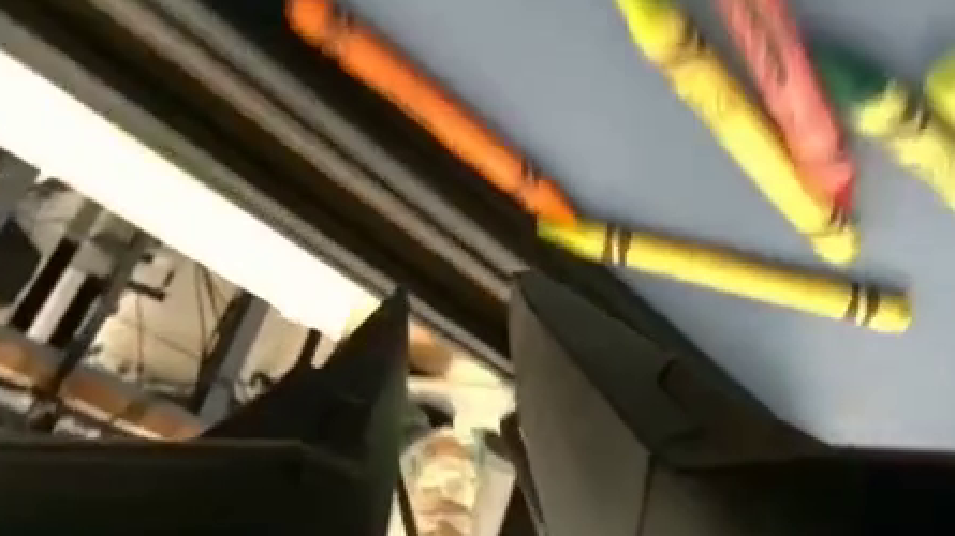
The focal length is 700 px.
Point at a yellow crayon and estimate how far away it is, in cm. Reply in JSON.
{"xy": [720, 271], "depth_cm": 18.1}
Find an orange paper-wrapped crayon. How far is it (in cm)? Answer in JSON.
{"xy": [372, 61], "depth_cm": 15.2}
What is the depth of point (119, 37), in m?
0.17
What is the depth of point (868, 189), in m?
0.14
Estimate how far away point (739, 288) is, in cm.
18.3
